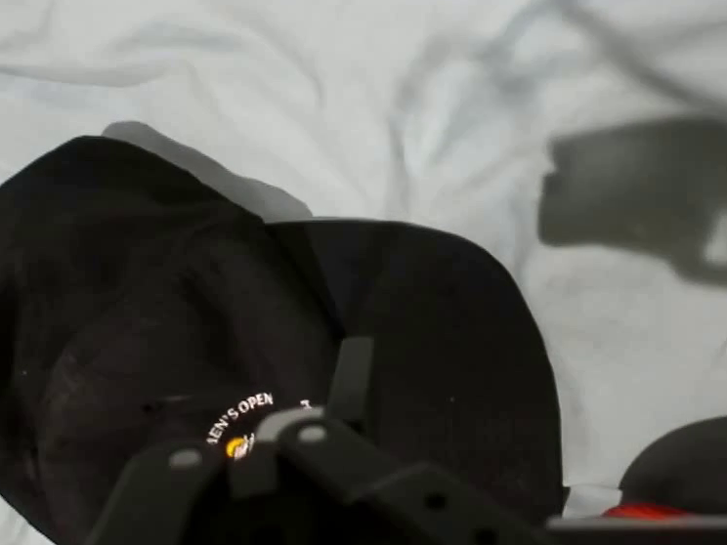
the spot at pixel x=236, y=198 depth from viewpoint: 33 centimeters
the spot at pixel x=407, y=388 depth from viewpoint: 28 centimeters
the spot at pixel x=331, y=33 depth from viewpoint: 27 centimeters
